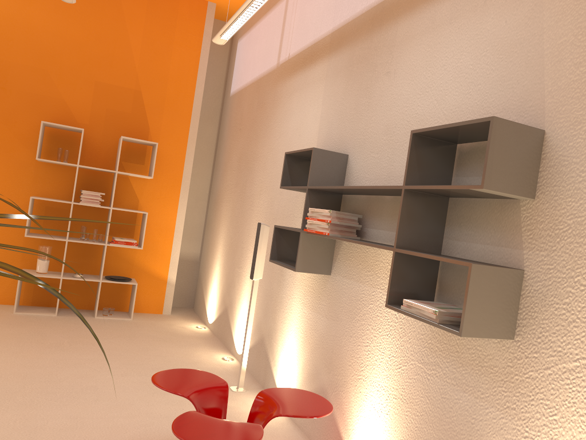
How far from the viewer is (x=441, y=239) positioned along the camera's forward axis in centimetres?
232

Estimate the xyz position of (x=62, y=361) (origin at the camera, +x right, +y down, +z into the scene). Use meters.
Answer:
(-1.82, 1.12, 4.01)

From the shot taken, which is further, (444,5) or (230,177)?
(230,177)

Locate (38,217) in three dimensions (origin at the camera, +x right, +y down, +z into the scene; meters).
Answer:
(-0.53, 0.00, 1.06)

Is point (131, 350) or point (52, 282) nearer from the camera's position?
point (131, 350)

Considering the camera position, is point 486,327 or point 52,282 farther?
point 52,282

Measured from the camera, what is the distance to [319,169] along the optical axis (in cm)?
321

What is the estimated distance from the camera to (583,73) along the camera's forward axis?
1771 mm

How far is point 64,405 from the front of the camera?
3.23 meters

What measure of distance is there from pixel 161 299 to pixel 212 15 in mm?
3510

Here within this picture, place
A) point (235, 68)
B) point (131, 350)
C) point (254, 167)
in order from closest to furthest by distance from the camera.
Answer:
point (131, 350) < point (254, 167) < point (235, 68)

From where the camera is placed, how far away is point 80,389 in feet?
11.5

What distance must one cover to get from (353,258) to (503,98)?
1.30 metres

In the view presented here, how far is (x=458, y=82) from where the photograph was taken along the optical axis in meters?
2.38

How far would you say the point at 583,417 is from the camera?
63.3 inches

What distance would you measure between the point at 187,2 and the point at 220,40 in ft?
6.85

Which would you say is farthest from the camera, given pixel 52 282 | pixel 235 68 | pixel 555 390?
pixel 235 68

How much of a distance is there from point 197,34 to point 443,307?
5172mm

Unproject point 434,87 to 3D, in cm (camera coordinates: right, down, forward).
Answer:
(71, -66, 254)

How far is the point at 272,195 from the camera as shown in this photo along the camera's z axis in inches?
176

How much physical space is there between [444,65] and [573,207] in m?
1.06

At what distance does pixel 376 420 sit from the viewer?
2615 millimetres

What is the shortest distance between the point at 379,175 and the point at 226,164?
344 cm
